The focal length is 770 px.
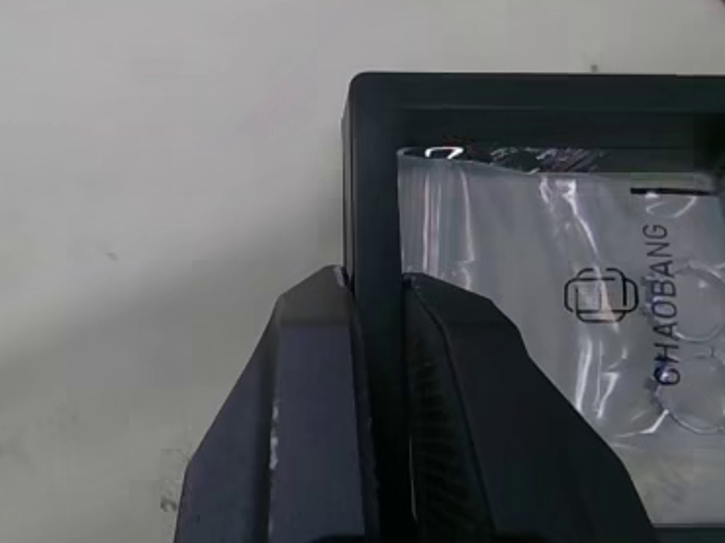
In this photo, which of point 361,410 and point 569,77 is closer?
point 361,410

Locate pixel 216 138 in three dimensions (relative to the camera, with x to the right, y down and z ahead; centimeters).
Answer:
(-2.5, -2.2, 12.6)

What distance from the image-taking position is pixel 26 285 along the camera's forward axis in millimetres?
117

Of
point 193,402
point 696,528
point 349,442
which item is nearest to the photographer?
point 349,442

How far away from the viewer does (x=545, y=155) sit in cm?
11.0

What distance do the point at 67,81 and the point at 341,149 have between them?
50 mm

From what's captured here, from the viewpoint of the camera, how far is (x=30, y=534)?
10.5 cm

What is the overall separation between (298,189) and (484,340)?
0.178 ft

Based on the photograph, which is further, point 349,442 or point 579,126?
point 579,126

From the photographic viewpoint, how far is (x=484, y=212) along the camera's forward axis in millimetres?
108

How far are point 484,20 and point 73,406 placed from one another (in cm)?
9.6

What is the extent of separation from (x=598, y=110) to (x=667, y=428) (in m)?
0.042

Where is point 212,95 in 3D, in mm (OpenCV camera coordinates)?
(-26, -30, 129)

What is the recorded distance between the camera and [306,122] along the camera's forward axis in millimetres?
126

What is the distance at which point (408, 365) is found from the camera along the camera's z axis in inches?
3.52

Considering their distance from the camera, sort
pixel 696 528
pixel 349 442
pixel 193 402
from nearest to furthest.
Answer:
pixel 349 442
pixel 696 528
pixel 193 402

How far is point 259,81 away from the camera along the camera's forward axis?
0.130 m

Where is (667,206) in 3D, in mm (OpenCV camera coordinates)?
(43, -9, 109)

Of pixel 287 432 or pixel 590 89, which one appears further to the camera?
pixel 590 89

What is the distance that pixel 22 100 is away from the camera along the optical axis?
0.417 feet

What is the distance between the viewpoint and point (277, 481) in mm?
62

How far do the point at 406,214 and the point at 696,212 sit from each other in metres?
0.041
